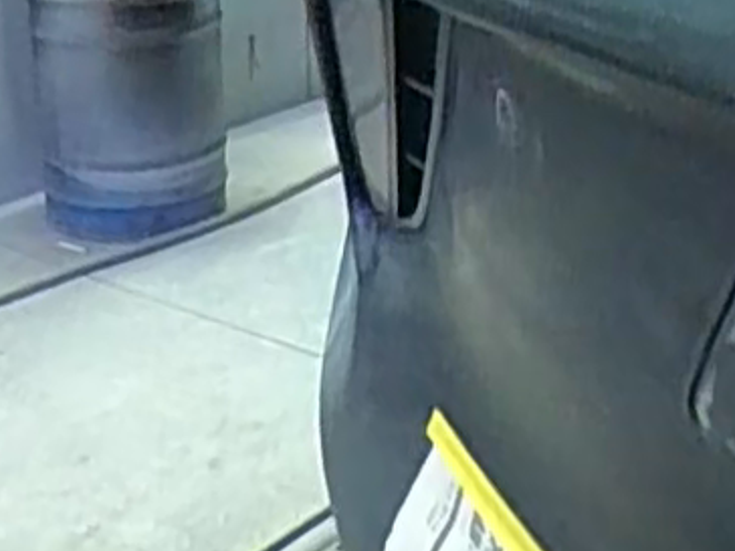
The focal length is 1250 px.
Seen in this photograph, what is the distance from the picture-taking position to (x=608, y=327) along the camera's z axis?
0.942 feet

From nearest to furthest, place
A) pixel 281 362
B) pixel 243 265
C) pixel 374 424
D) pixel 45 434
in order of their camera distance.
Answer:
pixel 374 424
pixel 45 434
pixel 281 362
pixel 243 265

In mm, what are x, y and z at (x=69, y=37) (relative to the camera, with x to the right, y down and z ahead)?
(-373, -300, 1535)

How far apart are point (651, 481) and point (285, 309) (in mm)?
1131

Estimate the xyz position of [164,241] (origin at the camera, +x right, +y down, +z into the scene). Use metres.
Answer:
(-0.260, -0.044, 1.592)

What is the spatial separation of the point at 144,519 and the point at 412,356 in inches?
24.45

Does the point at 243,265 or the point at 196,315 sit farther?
the point at 243,265

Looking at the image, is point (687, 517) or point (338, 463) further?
point (338, 463)

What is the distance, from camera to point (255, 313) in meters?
1.400

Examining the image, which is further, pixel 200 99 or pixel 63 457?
pixel 200 99

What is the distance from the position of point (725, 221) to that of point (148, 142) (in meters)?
1.395

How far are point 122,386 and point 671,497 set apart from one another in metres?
1.037

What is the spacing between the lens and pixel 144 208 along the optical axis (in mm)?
1570

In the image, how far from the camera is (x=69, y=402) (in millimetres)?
1234

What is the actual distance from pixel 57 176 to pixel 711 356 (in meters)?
1.436

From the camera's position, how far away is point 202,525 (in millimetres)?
1047

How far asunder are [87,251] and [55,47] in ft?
0.873

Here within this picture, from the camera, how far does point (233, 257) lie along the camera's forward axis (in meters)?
1.584

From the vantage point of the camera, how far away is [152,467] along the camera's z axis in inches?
44.10

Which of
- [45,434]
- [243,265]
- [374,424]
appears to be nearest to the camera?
[374,424]

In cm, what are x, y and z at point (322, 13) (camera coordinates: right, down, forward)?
(-1.7, -9.4, 45.0)

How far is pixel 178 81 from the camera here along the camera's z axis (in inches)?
61.62

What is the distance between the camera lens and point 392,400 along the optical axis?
49.0 centimetres
